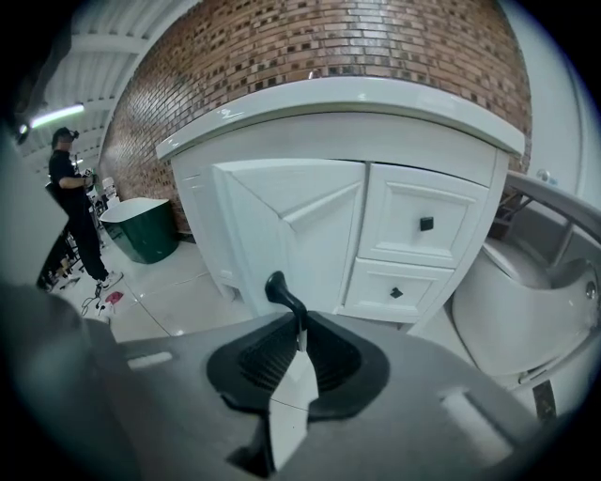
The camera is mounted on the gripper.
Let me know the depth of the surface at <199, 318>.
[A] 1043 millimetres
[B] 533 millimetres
B
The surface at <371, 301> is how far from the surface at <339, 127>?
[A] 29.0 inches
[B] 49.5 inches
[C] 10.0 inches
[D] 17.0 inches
D
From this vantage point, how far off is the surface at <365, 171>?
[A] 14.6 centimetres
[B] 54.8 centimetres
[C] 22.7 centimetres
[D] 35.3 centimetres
C
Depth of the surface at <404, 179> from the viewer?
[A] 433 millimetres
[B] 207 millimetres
B
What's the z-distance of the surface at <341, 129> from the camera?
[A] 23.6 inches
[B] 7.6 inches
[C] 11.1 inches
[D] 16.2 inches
B
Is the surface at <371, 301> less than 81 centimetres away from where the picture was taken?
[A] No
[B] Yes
B
